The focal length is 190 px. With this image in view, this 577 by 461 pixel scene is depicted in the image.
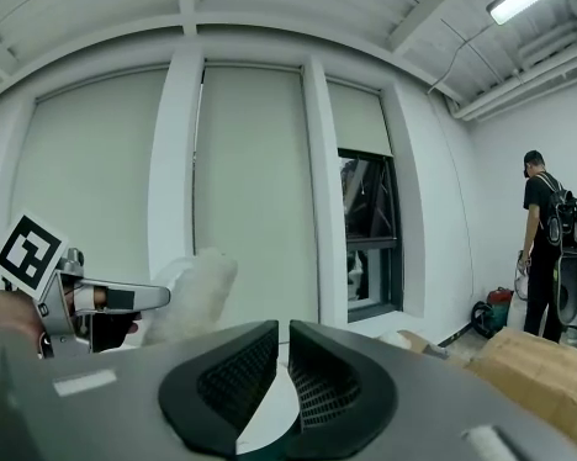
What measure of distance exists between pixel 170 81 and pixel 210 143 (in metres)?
0.526

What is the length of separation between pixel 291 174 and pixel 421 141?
4.173 ft

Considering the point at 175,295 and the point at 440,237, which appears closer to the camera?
the point at 175,295

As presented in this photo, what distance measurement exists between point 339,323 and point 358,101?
6.147ft

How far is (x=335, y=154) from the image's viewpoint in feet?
3.699

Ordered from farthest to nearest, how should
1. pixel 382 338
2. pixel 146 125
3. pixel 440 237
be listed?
pixel 440 237 → pixel 146 125 → pixel 382 338

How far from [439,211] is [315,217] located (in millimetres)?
1166

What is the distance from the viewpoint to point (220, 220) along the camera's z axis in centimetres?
109.1

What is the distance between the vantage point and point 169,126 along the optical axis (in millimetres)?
897

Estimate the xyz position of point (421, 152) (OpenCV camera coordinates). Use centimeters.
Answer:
(117.2, -69.4, 138.3)

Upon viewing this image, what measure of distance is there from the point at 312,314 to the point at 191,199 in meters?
1.095

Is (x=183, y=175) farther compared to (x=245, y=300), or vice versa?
(x=245, y=300)

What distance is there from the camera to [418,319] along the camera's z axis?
1.286 meters

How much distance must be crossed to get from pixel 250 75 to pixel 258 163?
2.599 ft

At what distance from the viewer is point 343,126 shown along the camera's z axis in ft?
4.665

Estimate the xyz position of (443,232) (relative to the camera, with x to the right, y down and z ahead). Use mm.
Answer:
(1379, 10, 1389)

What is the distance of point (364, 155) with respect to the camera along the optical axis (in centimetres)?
153.7

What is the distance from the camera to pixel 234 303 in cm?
107.6

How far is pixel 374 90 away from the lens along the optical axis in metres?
1.537

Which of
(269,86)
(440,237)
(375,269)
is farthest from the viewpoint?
(375,269)

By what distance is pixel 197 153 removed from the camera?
1.078 metres

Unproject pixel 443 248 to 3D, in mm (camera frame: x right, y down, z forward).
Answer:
(1373, 151, 1377)

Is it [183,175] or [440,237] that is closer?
[183,175]
